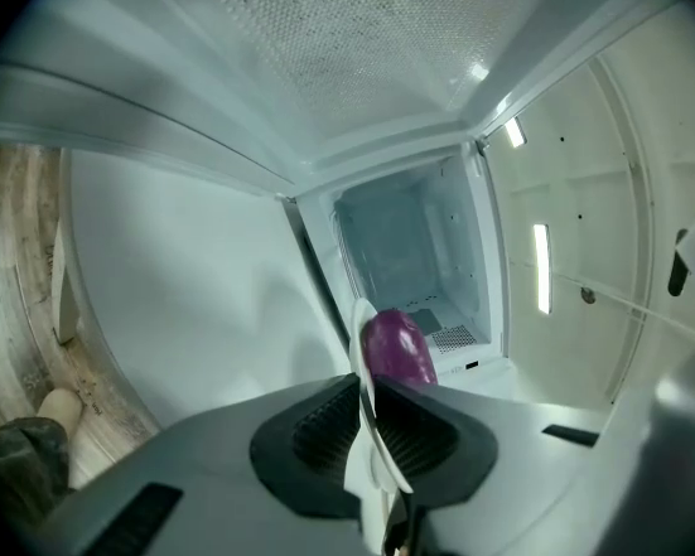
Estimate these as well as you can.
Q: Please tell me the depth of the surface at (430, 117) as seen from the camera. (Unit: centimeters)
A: 11.8
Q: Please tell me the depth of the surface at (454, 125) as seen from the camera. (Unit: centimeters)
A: 12.7
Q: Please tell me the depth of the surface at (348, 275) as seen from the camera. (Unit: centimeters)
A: 22.8
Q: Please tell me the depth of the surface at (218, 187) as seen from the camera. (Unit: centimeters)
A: 12.2
